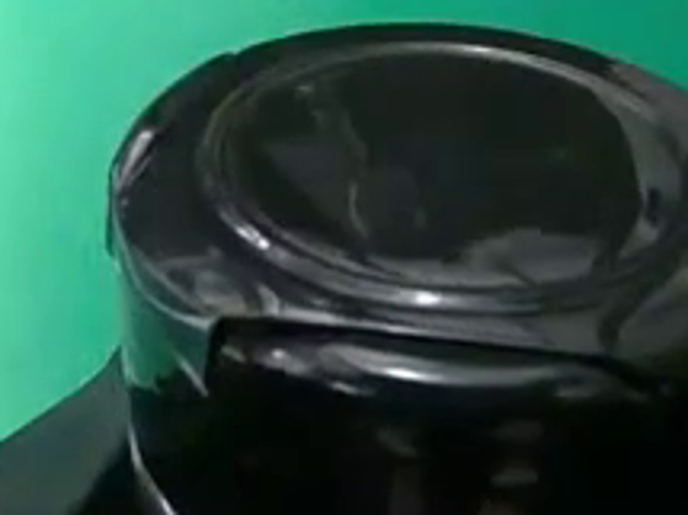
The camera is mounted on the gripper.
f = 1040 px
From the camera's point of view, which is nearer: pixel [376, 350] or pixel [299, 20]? Pixel [376, 350]
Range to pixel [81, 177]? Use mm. Around 243 mm
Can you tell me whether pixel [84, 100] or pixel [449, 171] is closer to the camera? Pixel [449, 171]
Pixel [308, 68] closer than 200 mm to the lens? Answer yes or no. Yes
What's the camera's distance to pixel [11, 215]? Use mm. Around 231 mm
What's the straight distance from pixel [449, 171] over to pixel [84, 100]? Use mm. Around 197 mm
